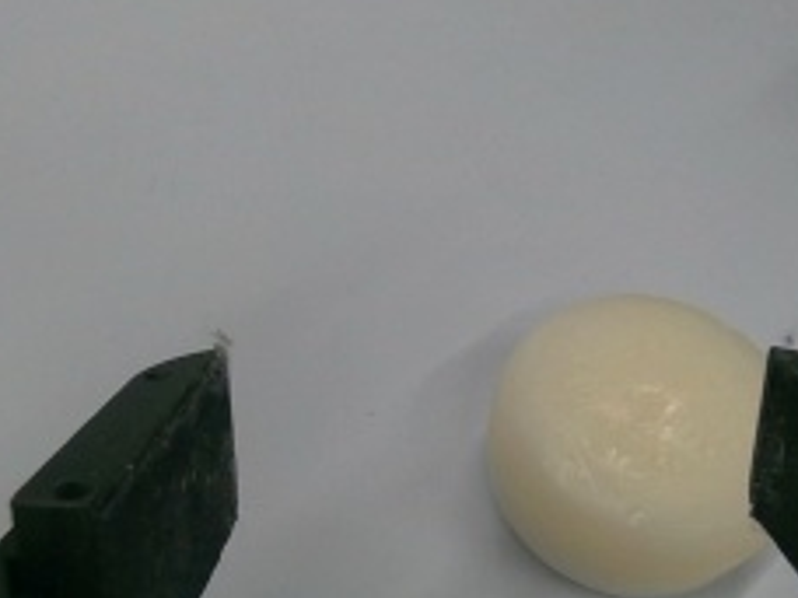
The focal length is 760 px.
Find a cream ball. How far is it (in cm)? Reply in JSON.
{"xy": [631, 382], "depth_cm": 16.2}
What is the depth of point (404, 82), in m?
0.283
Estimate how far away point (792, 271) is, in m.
0.232
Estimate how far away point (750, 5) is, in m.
0.322
